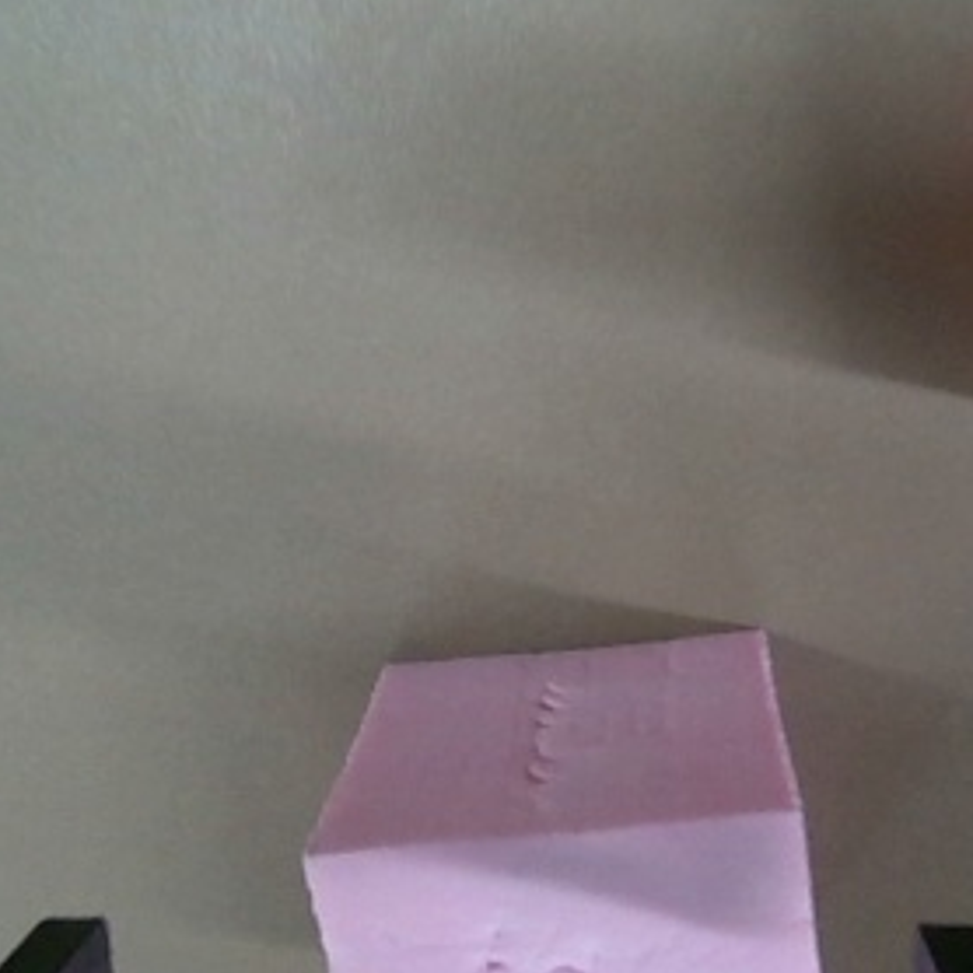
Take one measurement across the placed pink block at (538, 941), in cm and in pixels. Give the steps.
Actual size ≈ 6.2 cm
Edges: (330, 964), (810, 913)
Size in pixels = √((810 − 330)² + (964 − 913)²) = 483 px
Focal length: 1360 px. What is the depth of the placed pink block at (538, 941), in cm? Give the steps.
Depth = focal length × actual size / size in pixels = 1360 × 6.2 / 483 = 17.5 cm
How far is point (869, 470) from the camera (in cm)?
21.4
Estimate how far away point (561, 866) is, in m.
0.170
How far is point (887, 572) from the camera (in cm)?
21.8
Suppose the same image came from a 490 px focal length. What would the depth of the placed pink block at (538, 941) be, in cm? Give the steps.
Depth = focal length × actual size / size in pixels = 490 × 6.2 / 483 = 6.3 cm
